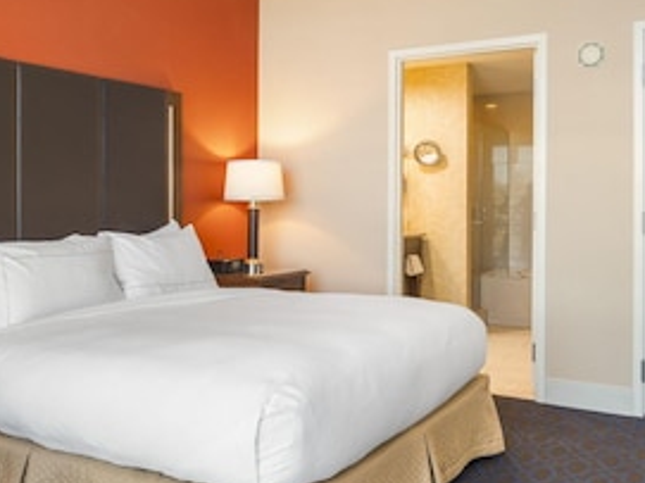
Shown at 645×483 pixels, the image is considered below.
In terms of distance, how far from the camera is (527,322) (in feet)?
24.2

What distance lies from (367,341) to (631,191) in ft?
7.63

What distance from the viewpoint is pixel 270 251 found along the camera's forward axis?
5.29 metres

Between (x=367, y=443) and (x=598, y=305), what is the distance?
2.41 meters

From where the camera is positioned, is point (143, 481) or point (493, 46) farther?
point (493, 46)

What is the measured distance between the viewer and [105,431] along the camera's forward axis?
6.80 ft

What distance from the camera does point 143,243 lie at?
3.61 meters

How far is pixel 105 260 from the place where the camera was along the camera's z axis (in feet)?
11.1

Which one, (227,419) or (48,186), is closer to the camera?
(227,419)

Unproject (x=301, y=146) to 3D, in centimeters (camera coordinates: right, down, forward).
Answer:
(-16, -71, 512)

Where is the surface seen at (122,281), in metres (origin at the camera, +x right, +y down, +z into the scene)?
(-1.00, 0.19, 3.48)

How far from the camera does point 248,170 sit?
4.68 metres

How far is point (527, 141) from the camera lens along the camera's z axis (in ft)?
26.9

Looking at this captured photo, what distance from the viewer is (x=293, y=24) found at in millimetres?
5106

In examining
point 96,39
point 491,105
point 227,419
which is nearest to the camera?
point 227,419

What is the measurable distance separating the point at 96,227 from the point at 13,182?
568 mm

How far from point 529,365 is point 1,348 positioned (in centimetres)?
396

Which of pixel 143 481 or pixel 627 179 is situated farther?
pixel 627 179

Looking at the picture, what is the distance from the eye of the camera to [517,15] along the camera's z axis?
4283 mm

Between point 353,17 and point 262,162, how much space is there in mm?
1229

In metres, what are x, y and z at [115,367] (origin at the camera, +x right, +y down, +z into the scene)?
(-0.63, 0.38, 2.13)

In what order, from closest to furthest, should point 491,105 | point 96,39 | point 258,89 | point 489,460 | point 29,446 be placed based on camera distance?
point 29,446 < point 489,460 < point 96,39 < point 258,89 < point 491,105

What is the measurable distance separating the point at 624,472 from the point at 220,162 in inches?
122
